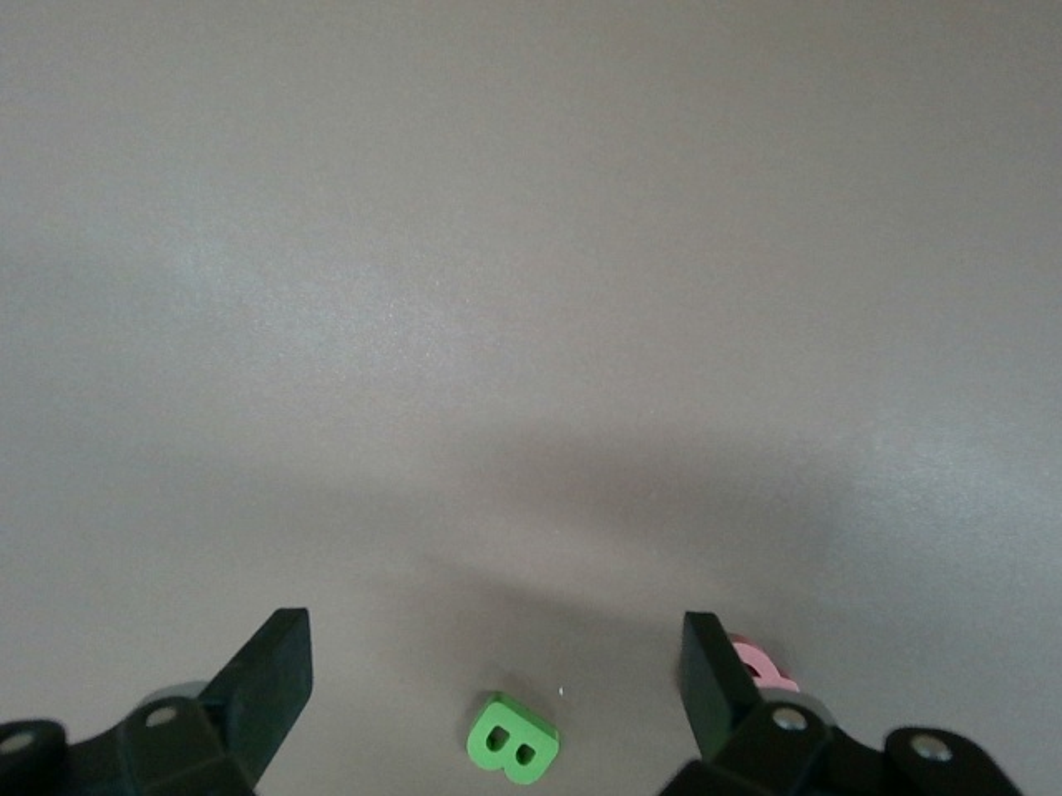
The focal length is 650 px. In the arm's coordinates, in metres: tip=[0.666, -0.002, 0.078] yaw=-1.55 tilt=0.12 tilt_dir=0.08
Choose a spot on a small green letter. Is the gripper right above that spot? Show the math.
Small green letter: pixel (510, 738)
Going straight down, the gripper lands at: (511, 574)
Gap right in the picture: about -0.001 m
Gap up in the picture: about -0.061 m
Picture right, in the arm's axes = (cos(yaw), sin(yaw)) = (cos(-1.55), sin(-1.55)) = (0.021, -1.000)
Picture up, in the arm's axes = (-sin(yaw), cos(yaw)) = (1.000, 0.021)
Move = gap right * picture right + gap up * picture up = -0.001 * (0.021, -1.000) + (-0.061) * (1.000, 0.021) = (-0.061, 0.000) m
Target = tip + move = (0.666, -0.002) + (-0.061, 0.000) = (0.605, -0.002) m
Length of the move = sqrt((-0.061)^2 + 0.000^2) = 0.061 m
Lined up (within 0.02 m)? 0.061 >= 0.02, so no
